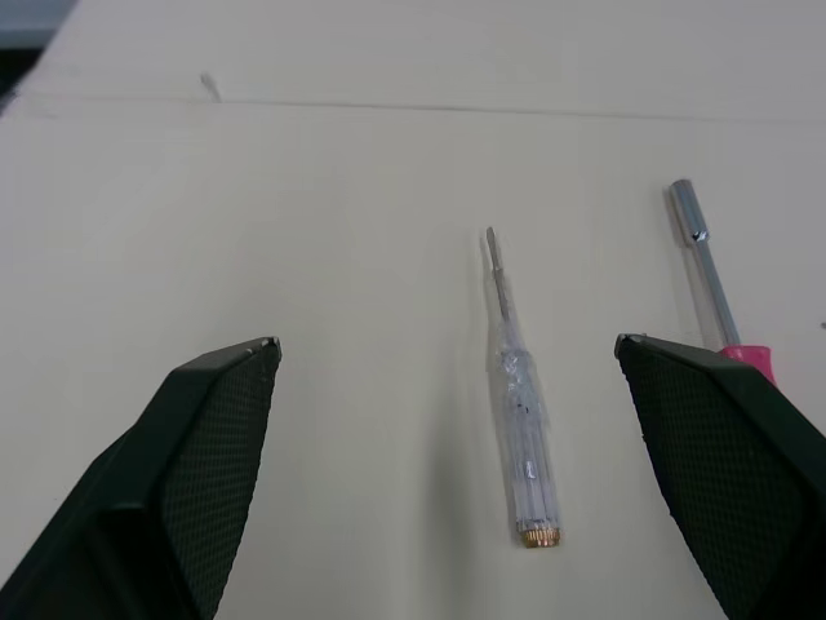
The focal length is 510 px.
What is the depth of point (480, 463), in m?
0.18
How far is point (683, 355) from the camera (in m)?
0.08
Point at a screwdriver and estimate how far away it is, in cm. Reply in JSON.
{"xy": [523, 416], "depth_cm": 19.1}
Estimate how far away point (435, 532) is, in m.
0.17
